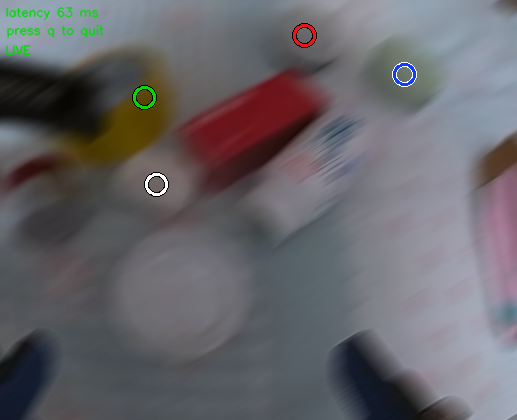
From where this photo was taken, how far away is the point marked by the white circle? 21.6 centimetres
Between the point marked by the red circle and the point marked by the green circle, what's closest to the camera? the point marked by the green circle
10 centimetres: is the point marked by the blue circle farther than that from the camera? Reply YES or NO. YES
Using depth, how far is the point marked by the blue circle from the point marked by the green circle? 21.6 centimetres
